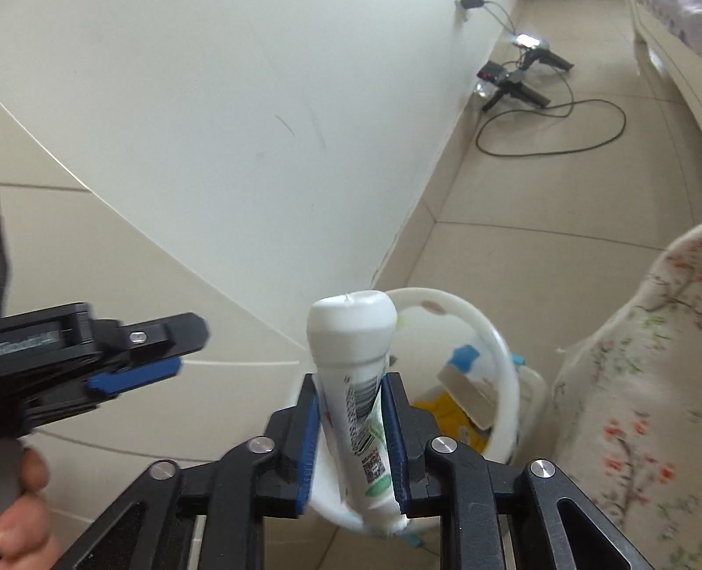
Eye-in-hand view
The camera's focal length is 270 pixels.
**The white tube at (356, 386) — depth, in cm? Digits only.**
9.1

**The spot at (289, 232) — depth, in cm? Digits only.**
44.1

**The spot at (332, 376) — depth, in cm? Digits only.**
9.2

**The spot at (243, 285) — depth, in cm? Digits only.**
39.9

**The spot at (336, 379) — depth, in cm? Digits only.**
9.1

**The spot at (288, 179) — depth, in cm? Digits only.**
41.8

